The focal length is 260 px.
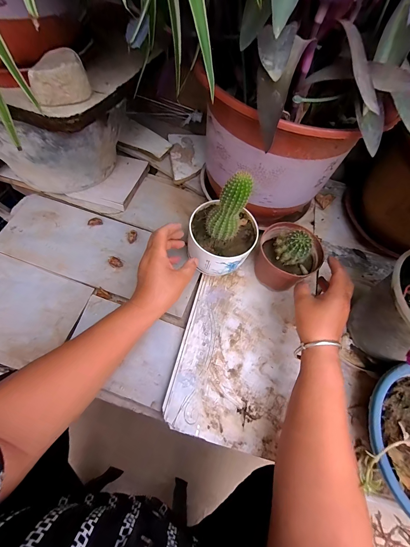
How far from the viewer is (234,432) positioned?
1.168ft

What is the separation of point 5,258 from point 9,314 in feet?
0.357

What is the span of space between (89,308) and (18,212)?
26.0 cm

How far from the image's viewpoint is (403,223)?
46.3cm

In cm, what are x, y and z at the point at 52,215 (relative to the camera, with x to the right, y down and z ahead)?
(-30.0, -11.4, 51.0)

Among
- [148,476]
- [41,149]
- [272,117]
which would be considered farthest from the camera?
[148,476]

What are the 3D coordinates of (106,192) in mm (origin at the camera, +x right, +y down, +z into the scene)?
(-201, -164, 529)

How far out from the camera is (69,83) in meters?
0.309

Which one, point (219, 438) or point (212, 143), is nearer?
point (219, 438)

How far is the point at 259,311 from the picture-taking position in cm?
45.0

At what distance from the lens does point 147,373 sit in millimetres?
397

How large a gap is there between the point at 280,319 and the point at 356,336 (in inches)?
4.94

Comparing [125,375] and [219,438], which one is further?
[125,375]

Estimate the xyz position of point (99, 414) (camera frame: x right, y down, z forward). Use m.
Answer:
(-0.285, 0.383, 0.703)

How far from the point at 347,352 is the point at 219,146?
0.407m

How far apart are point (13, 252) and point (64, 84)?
0.308m

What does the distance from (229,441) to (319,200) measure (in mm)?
512

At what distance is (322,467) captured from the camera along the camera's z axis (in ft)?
0.838

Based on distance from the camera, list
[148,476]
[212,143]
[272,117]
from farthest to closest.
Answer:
[148,476] → [212,143] → [272,117]

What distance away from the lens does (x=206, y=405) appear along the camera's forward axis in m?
0.370

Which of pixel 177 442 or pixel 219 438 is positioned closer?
pixel 219 438

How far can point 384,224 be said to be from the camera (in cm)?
50.0

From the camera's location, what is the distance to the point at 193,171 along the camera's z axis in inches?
22.81
